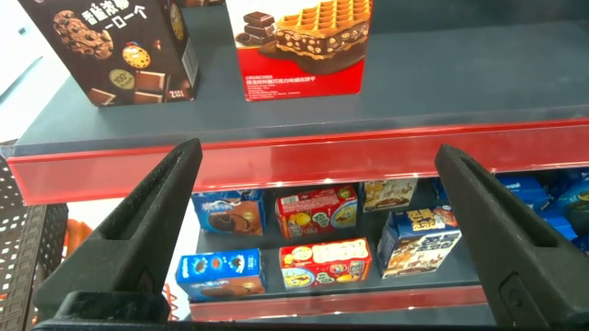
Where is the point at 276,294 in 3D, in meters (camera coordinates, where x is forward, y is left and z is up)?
(0.513, 0.029, -0.213)

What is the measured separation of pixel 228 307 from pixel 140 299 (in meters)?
0.495

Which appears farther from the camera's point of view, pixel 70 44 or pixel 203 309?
pixel 203 309

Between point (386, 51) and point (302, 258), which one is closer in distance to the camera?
point (386, 51)

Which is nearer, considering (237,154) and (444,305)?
(237,154)

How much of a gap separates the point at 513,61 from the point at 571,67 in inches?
1.85

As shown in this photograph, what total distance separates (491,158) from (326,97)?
140 mm

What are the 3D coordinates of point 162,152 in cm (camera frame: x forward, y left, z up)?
(22.5, 9.8, 1.3)

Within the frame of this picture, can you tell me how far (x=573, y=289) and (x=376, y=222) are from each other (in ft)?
1.762

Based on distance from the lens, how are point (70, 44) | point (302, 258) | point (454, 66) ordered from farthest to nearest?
point (302, 258) → point (454, 66) → point (70, 44)

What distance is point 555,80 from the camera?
26.1 centimetres

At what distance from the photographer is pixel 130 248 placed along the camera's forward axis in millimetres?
76

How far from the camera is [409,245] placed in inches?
17.75

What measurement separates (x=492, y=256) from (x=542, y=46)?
316 mm

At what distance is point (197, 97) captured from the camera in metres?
0.256

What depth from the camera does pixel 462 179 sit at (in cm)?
10.7

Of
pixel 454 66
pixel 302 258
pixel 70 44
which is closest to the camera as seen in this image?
pixel 70 44

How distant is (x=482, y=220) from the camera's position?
0.095 metres

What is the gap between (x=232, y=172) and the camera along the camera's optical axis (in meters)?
0.230

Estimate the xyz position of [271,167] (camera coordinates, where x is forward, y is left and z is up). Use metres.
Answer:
(0.230, 0.017, 0.001)

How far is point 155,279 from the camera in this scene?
0.087m

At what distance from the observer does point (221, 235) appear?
596 millimetres

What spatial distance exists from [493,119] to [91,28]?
29.8 centimetres
